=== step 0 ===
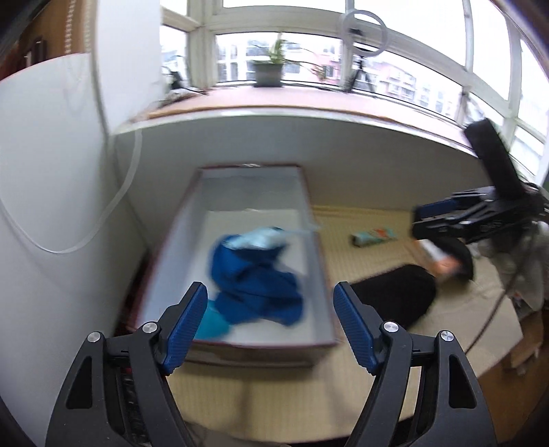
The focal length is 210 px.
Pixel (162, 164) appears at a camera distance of 35.4 centimetres.
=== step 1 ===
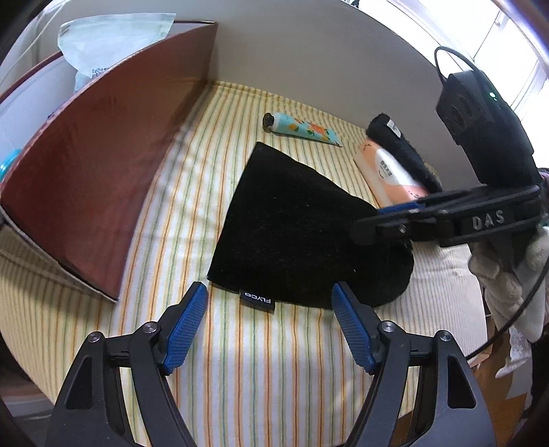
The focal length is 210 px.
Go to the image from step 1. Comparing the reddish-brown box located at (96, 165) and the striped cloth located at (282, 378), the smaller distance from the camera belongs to the reddish-brown box.
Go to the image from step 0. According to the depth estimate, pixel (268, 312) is 24.6 centimetres from the camera.
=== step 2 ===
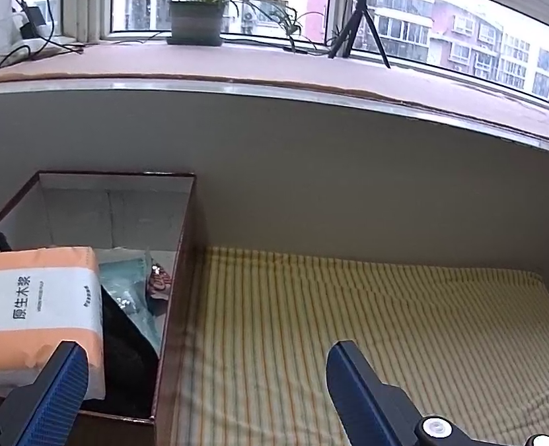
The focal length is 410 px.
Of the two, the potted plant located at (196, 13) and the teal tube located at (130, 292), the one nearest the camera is the teal tube.
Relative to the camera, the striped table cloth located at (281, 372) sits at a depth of 33.5 centimetres.
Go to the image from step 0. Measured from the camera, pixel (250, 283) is 24.6 centimetres away.
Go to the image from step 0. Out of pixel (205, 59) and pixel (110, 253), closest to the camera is pixel (110, 253).
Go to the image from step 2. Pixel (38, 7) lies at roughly 63.6 centimetres from the camera.
